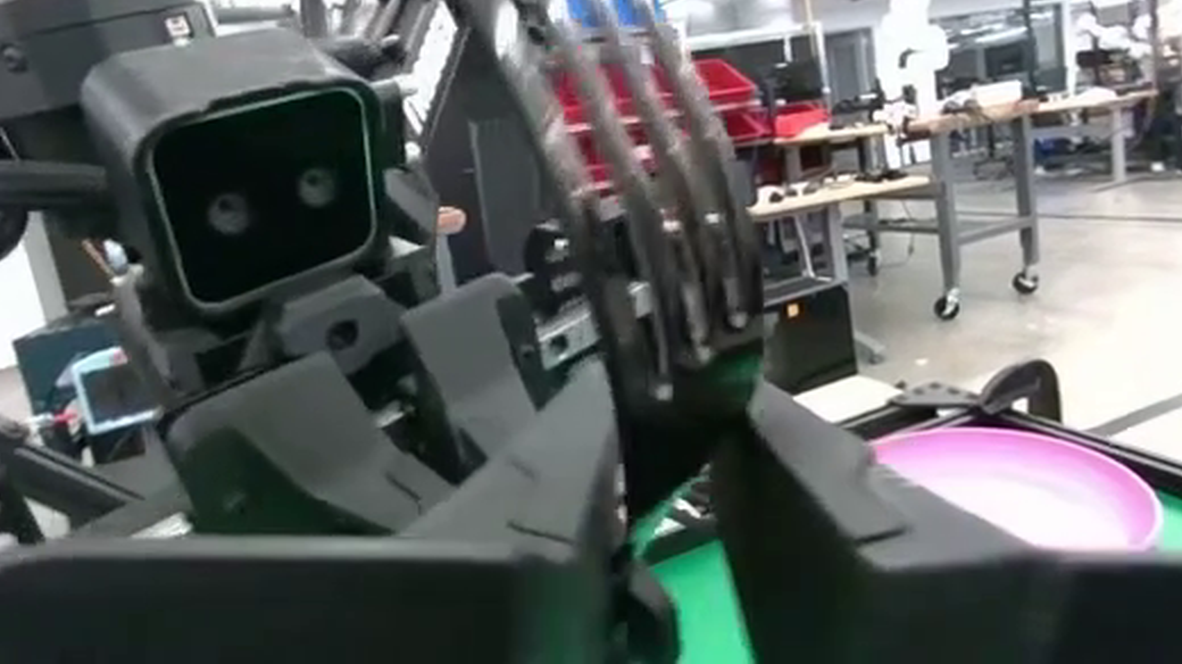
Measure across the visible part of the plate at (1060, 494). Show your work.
Real span ≈ 17.6 cm
Edge pixels: (896, 436), (1158, 532)
Apparent span = √((1158 - 896)² + (532 - 436)²) = 279 px
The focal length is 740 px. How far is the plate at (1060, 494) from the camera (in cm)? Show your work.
Depth = focal length · real span / apparent span = 740 · 17.6 / 279 = 46.7 cm
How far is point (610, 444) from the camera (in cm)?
7.9
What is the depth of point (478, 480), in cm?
6.6
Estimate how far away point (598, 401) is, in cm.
8.8
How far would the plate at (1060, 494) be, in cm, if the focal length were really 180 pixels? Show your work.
Depth = focal length · real span / apparent span = 180 · 17.6 / 279 = 11.4 cm
